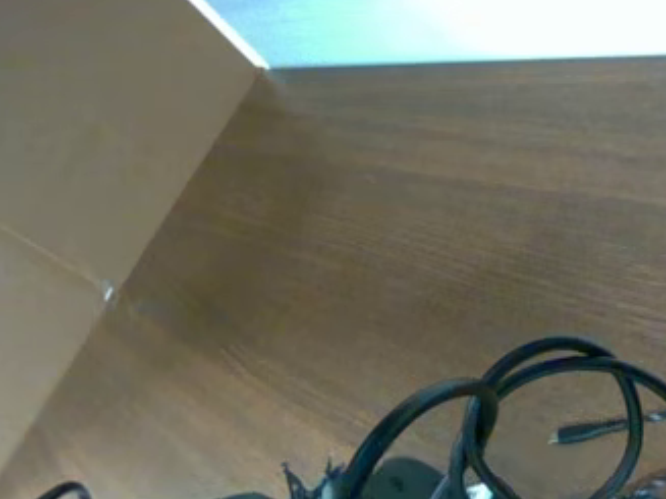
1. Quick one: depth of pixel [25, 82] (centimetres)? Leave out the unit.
86.2
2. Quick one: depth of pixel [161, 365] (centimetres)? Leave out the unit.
81.1
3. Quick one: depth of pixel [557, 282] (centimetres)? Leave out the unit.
52.6
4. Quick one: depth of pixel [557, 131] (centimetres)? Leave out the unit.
61.1
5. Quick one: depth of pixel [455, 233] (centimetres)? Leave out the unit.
62.5
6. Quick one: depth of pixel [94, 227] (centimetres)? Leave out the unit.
94.7
